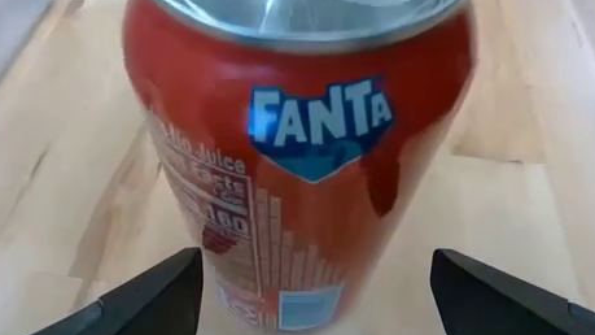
Q1. Report the depth value at the spot at (434, 217). Use inches. Answer in JSON.
A1. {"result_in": 7.0}

Q2. What is the Euclidean distance between the spot at (201, 75) and the spot at (160, 216)? Use inches. Answer in JSON.
A2. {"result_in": 4.8}

Q3. What depth would a depth sensor at the camera report for the spot at (201, 75)? Use inches. Answer in JSON.
A3. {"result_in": 2.5}

Q4. Assess if the spot at (7, 92) is at a larger distance from the camera than the spot at (469, 238). Answer in JSON.
A4. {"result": true}

Q5. Depth to the spot at (160, 216), please. Use inches. Answer in JSON.
A5. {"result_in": 6.8}

Q6. Estimate the camera's range to the spot at (48, 35). Use inches. Answer in JSON.
A6. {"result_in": 9.3}

Q7. Compute the depth of the spot at (380, 133) in camera coordinates. Use inches. Answer in JSON.
A7. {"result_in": 2.6}

